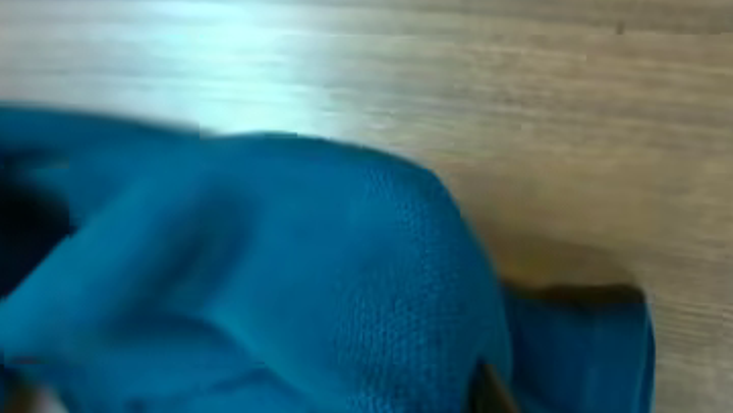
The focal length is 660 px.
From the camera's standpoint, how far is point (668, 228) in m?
0.272

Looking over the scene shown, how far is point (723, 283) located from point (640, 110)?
0.081 metres

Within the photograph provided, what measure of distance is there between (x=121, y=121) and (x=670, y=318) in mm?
299

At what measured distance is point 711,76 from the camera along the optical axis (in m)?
0.261

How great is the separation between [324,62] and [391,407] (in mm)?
271

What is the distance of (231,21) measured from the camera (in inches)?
13.76

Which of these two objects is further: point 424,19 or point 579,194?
point 424,19

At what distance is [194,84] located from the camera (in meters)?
0.360

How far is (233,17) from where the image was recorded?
34.9cm

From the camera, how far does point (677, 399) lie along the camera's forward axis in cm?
27.5

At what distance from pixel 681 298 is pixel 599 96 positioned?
0.094 metres

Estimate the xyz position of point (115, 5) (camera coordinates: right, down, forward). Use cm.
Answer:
(-13.8, -11.3, 37.8)

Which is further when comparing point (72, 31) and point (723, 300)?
point (72, 31)

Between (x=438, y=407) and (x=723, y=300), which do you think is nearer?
(x=438, y=407)

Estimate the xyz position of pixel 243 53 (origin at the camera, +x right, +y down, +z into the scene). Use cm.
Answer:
(-6.3, -8.0, 34.8)

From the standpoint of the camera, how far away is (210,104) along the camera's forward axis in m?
0.356

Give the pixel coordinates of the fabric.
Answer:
(259,310)

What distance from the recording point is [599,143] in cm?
28.1
